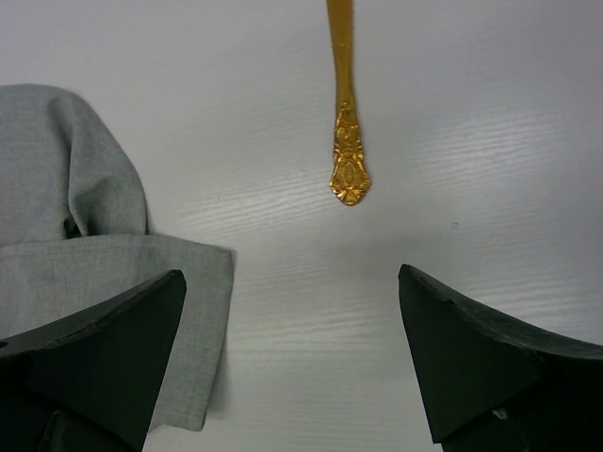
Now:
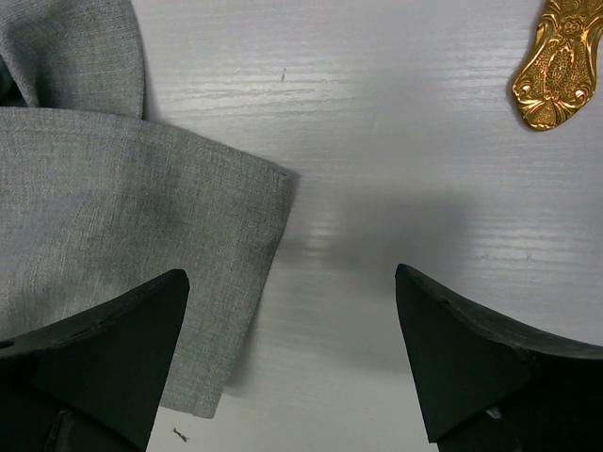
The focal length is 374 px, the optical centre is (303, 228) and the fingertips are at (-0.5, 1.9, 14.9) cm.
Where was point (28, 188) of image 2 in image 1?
[81, 284]
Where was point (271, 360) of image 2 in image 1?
[239, 382]
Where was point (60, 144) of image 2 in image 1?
[100, 255]
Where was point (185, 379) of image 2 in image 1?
[179, 400]
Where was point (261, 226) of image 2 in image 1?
[218, 287]
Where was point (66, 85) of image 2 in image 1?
[104, 222]
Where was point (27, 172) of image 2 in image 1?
[81, 274]
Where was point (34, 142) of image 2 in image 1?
[85, 256]
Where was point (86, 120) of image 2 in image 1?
[114, 239]
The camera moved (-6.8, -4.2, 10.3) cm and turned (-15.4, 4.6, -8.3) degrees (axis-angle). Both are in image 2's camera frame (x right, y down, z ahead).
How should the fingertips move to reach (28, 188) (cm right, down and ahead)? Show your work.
Same point in image 1: (81, 284)
Lens distortion: small
With the camera's turn undone = (81, 284) rotated by (15.4, -4.6, 8.3) degrees = (38, 146)
Shift in y = 146 − 188 = -42 px
Pixels from centre = 146 − 228 = -82 px
Depth = (focal length × move down − pixels from centre × move ahead) / shift = (374 × (-4.2) − (-82) × 10.3) / (-42) = (-1570.8 − (-844.6)) / (-42) = -726.2 / (-42) = 17.3 cm
Right of the camera ≈ -12.9 cm
Down from the camera ≈ -1.9 cm
Offset = (right, down, depth) − fingertips = (-12.9, -1.9, 17.3) − (-0.5, 1.9, 14.9) = (-12.4, -3.8, 2.4) cm
If I closed now, would that point be between the fingertips? no
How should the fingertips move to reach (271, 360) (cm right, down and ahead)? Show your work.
Same point in image 1: (239, 382)
Lens distortion: small
With the camera's turn undone = (239, 382) rotated by (15.4, -4.6, 8.3) degrees = (199, 264)
Shift in y = 264 − 360 = -96 px
Pixels from centre = 264 − 228 = 36 px
Depth = (focal length × move down − pixels from centre × move ahead) / shift = (374 × (-4.2) − 36 × 10.3) / (-96) = (-1570.8 − 370.8) / (-96) = -1941.6 / (-96) = 20.2 cm
Right of the camera = (x − centre x) × depth / focal length = (271 − 303) × 20.2 / 374 = -1.7 cm
Down from the camera = (y − centre y) × depth / focal length = (360 − 228) × 20.2 / 374 = 7.1 cm
Offset = (right, down, depth) − fingertips = (-1.7, 7.1, 20.2) − (-0.5, 1.9, 14.9) = (-1.2, 5.2, 5.3) cm
If I closed now, would that point be between the fingertips? no
